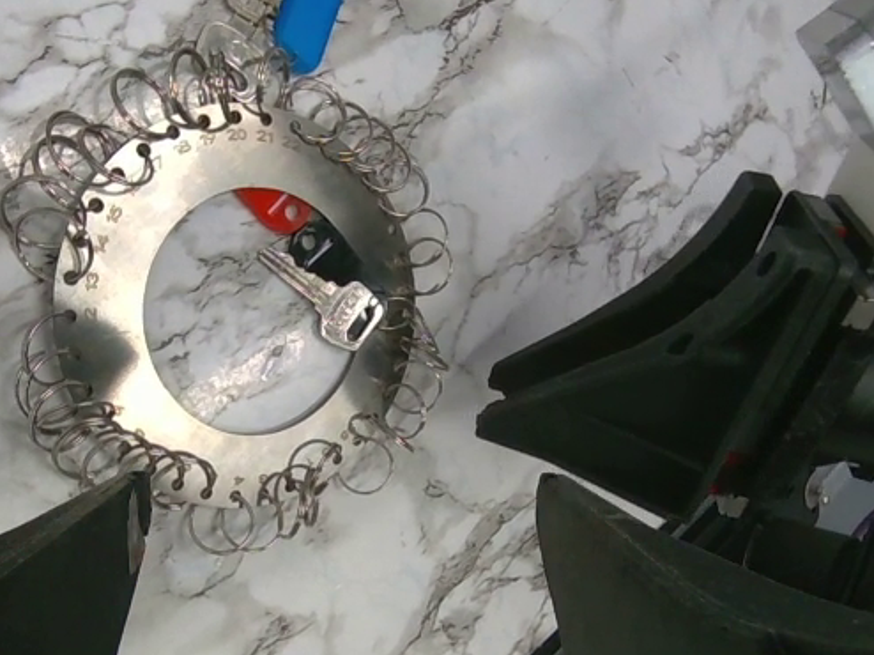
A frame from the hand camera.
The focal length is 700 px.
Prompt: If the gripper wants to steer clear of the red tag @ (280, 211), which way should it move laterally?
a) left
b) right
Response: b

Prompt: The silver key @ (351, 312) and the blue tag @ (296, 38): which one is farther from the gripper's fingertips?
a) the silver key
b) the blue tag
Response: b

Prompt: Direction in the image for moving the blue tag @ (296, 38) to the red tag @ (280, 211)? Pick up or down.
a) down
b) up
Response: a

